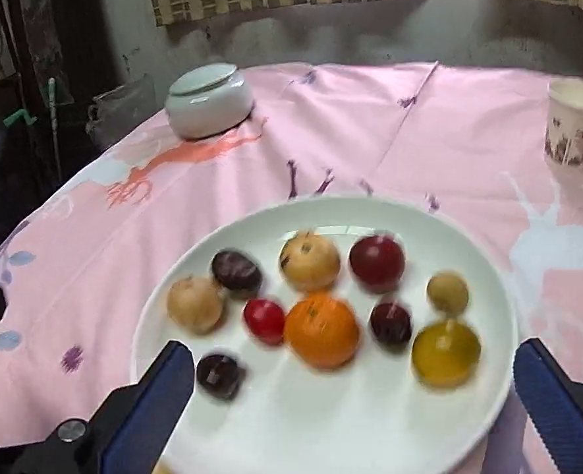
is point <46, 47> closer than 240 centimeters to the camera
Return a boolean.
true

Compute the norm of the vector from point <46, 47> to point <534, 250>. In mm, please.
About 1899 millimeters, straight-line.

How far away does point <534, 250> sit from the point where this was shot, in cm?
Around 28.6 centimeters.

